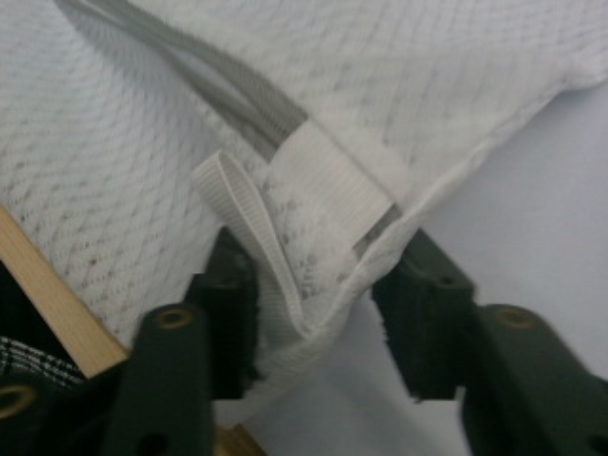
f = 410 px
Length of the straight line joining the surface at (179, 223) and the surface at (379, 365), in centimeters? 8.3 centimeters
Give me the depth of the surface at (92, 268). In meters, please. 0.136 meters
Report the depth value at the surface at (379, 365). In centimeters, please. 14.0 centimeters
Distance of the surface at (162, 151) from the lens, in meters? 0.153 meters
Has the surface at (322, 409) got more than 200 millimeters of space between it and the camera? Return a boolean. False
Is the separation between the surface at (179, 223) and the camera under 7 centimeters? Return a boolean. False
